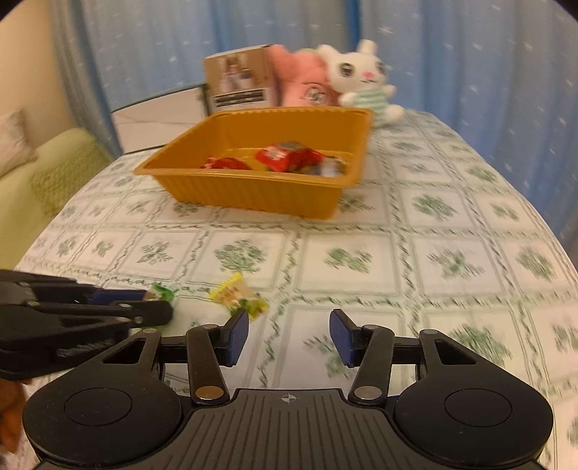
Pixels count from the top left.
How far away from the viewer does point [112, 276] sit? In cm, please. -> 24.7 cm
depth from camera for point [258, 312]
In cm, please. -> 19.7 cm
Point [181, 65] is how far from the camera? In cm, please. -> 73.3 cm
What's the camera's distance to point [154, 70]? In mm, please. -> 789 mm
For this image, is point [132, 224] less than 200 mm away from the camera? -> Nope
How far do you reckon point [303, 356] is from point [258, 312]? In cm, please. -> 4.9 cm
